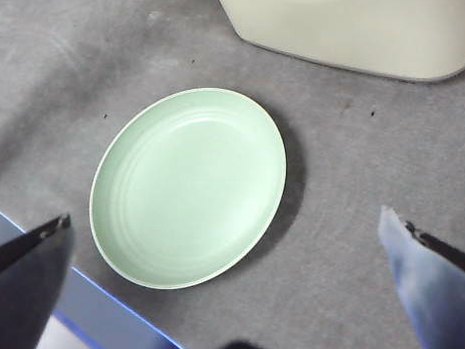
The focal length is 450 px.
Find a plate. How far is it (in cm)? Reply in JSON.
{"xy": [188, 185], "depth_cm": 43.6}
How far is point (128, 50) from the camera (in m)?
0.566
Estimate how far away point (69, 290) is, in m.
0.441
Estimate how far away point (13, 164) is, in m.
0.542
